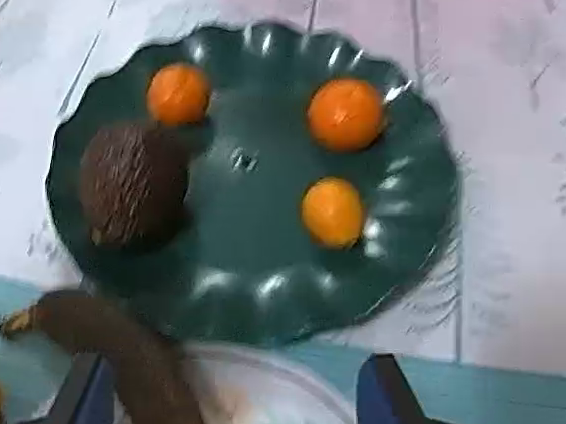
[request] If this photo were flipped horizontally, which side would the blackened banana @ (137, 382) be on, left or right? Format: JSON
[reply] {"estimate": "right"}
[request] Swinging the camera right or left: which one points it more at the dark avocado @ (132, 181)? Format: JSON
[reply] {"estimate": "left"}
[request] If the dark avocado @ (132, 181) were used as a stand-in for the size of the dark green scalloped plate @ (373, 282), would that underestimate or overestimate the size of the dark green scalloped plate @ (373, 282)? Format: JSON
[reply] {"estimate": "underestimate"}
